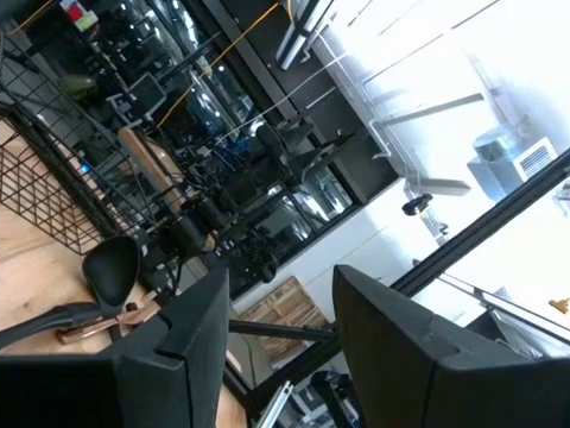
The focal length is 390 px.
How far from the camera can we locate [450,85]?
3709 millimetres

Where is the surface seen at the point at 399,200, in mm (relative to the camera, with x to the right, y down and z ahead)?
(1543, -185, 5394)

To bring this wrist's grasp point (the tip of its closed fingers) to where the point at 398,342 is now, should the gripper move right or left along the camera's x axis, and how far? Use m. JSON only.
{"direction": "right", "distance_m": 0.020}

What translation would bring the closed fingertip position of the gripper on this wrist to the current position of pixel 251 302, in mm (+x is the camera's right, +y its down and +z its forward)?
(-471, 1187, 5117)

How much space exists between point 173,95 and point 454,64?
2985mm

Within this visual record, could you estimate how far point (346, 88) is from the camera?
203.89 inches

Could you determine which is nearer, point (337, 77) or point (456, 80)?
point (456, 80)

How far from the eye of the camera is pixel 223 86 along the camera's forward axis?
15.320ft

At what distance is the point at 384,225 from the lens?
5.355m

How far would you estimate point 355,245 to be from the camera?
17.411 ft

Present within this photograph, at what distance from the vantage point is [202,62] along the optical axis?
15.077 ft

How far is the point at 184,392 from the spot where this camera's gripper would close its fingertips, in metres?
0.056

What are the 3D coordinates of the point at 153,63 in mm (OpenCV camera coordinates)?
(-1546, -1768, 4406)

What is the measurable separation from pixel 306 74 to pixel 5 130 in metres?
4.835

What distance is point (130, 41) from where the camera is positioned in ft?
14.166

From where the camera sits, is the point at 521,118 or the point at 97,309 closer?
the point at 97,309

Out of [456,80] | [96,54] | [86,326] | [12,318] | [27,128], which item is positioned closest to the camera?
[12,318]

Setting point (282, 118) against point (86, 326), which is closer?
point (86, 326)

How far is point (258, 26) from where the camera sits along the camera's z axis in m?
4.819

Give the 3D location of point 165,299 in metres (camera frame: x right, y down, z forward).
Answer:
(-0.236, 0.167, 0.738)

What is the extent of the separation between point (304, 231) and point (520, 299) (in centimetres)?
249.2

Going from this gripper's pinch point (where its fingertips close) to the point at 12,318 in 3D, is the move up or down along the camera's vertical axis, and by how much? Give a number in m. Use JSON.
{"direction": "down", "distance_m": 0.086}

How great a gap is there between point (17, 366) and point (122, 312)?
58.8 centimetres

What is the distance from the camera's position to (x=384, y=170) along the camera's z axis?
5.409 meters

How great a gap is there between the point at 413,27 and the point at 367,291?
406.0cm

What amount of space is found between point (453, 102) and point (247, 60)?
244.5cm

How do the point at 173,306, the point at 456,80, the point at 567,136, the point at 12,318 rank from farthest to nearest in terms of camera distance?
the point at 456,80
the point at 567,136
the point at 12,318
the point at 173,306
